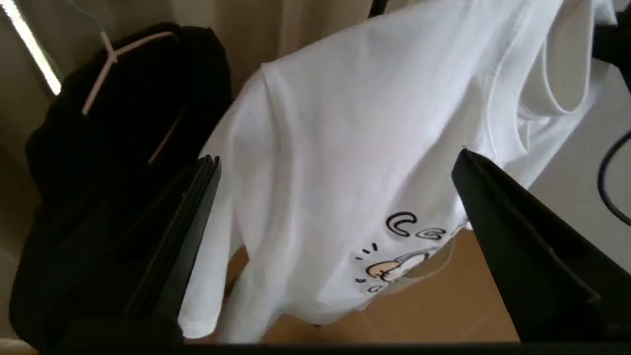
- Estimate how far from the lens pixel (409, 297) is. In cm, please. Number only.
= 136
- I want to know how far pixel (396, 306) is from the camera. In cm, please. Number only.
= 133
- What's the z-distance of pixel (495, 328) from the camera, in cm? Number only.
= 132
